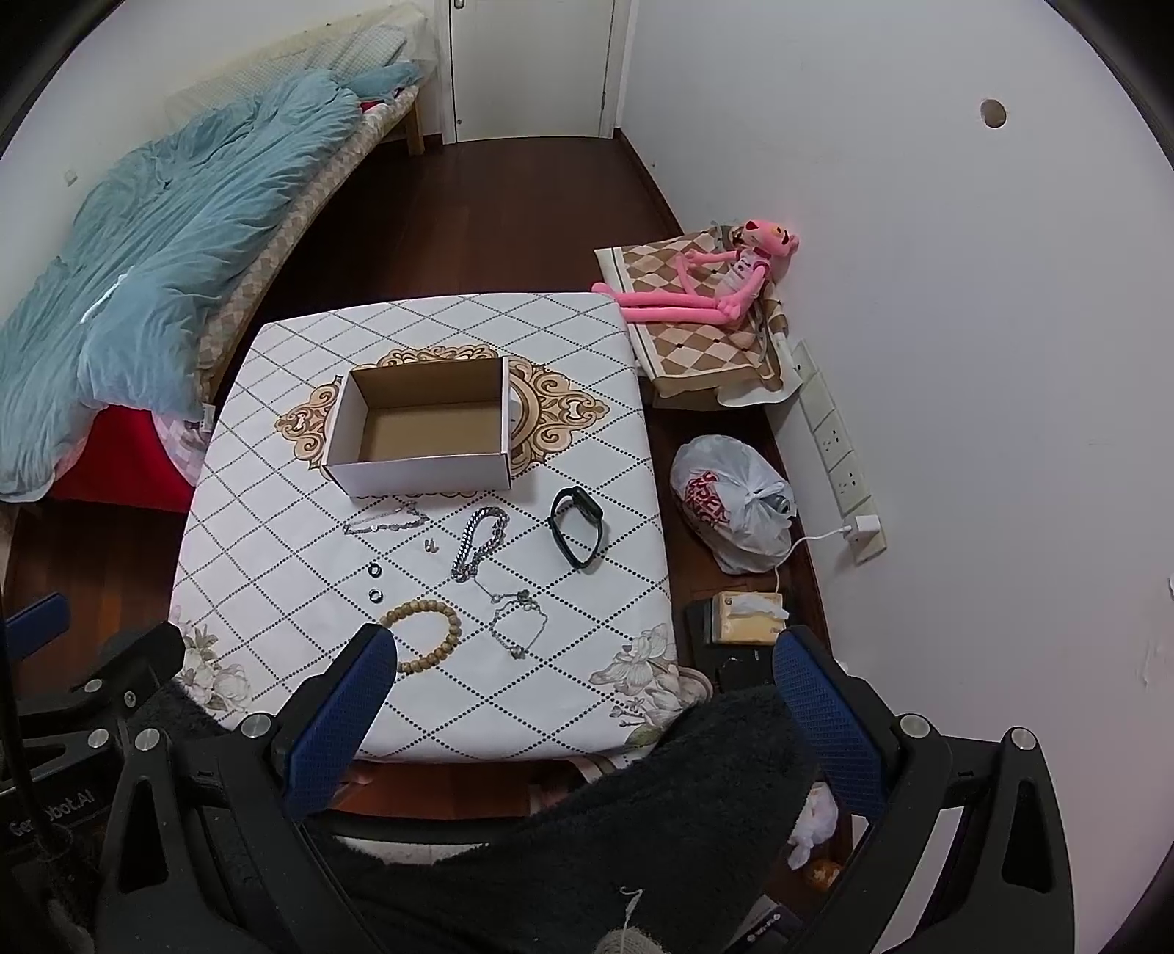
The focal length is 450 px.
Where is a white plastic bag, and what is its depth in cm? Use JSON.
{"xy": [734, 507], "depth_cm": 76.6}
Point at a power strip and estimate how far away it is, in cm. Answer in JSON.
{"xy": [837, 448], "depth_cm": 73.0}
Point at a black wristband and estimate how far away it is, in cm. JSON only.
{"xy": [577, 525], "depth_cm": 44.7}
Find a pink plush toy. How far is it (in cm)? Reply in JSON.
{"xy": [748, 271], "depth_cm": 80.9}
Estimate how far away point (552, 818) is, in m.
0.309
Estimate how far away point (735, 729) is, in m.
0.335
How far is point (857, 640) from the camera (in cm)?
68.0
